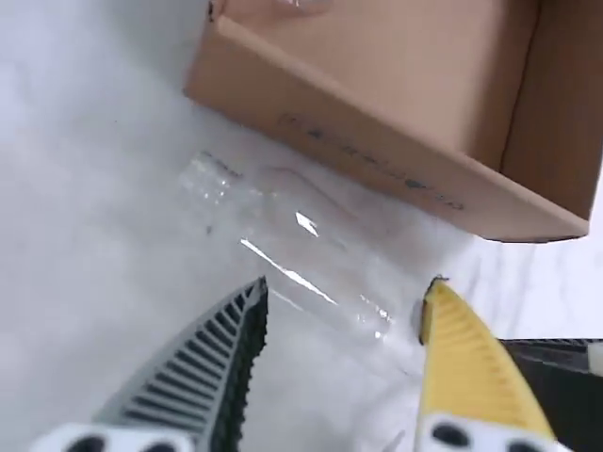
Length of the straight line joining pixel (236, 230) and pixel (100, 104), in cm? Roughly is fine. about 6 cm
Looking at this photo, what's the depth of pixel (482, 32), in cm? Roughly is fine. about 22 cm
Along the viewing direction, how far away is pixel (389, 257), in cm? Roughly is fine. about 19 cm
